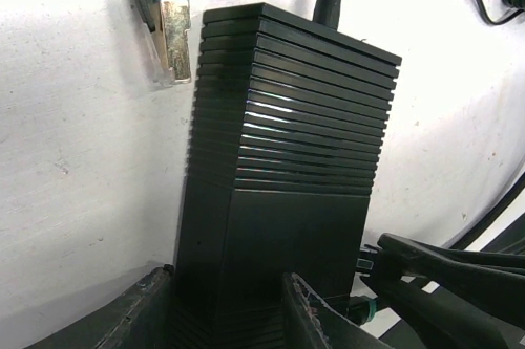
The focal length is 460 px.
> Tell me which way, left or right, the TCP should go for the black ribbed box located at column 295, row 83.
Right.
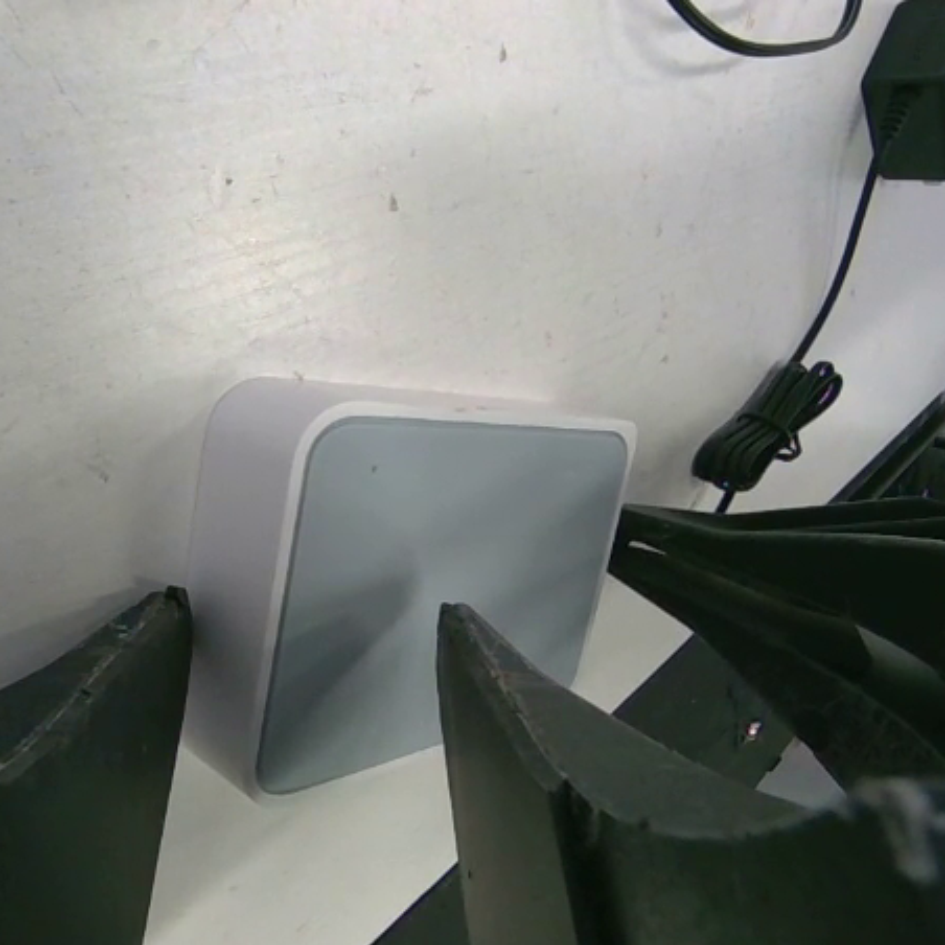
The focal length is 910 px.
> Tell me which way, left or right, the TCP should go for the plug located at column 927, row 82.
Right.
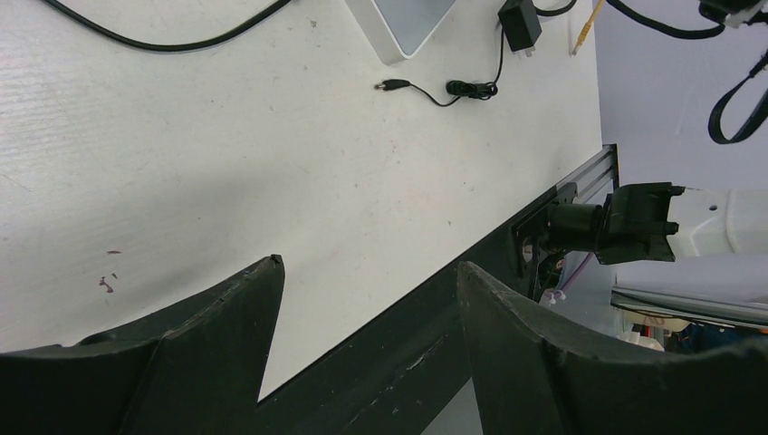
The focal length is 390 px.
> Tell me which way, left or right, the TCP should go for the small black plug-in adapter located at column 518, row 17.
Right.
